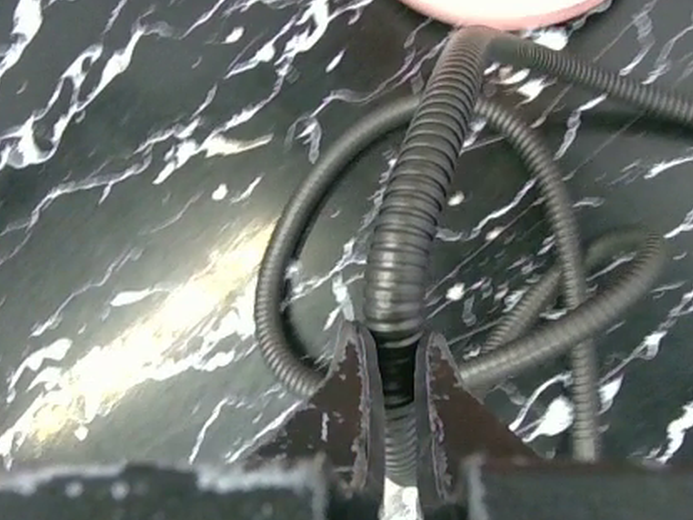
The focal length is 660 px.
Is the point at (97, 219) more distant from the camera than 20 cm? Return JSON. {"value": true}
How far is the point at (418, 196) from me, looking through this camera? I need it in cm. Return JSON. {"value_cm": 14.0}
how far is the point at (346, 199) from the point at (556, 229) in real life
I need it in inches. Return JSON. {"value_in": 4.3}
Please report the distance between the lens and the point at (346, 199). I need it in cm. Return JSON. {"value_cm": 34.9}
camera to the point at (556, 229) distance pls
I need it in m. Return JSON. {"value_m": 0.314}
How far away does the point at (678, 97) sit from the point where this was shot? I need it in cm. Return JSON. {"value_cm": 32.2}
